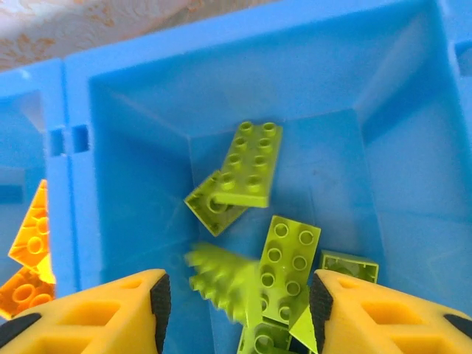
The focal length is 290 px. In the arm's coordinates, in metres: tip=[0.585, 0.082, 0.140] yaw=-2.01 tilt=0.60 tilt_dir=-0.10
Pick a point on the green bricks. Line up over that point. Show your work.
Green bricks: at (251, 166)
Going straight down, the gripper lands at: (270, 245)
Error right in the picture ≈ -0.011 m
Error up in the picture ≈ 0.049 m
Picture right, in the arm's axes = (cos(yaw), sin(yaw)) = (cos(-2.01), sin(-2.01)) = (-0.425, -0.905)
Picture up, in the arm's axes = (-sin(yaw), cos(yaw)) = (0.905, -0.425)
Move = error right × picture right + error up × picture up = -0.011 × (-0.425, -0.905) + 0.049 × (0.905, -0.425) = (0.049, -0.011) m
Goal = tip + move = (0.585, 0.082) + (0.049, -0.011) = (0.634, 0.071) m
Distance to move = √(0.049² + (-0.011)²) = 0.050 m
Lined up before moving (within 0.02 m)? 0.050 ≥ 0.02, so no
